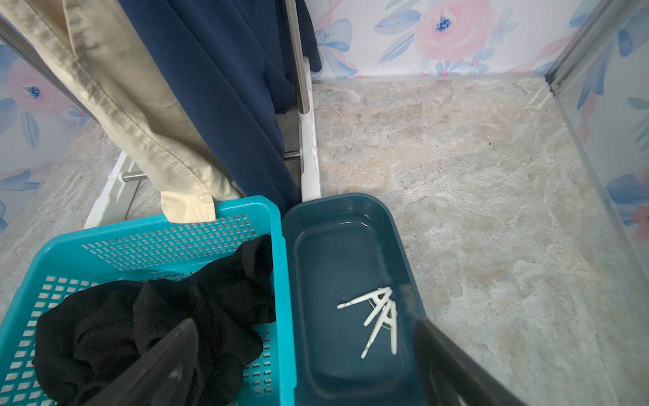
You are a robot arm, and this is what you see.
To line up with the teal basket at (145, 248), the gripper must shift left.
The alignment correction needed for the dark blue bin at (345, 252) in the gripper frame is 0.054 m to the right and 0.139 m down.
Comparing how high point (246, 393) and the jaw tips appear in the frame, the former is lower.
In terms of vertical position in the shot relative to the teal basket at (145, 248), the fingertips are further down.
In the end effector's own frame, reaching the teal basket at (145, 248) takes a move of 0.257 m to the left, 0.127 m down and 0.220 m forward.
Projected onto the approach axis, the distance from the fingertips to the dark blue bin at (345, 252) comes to 0.228 m.
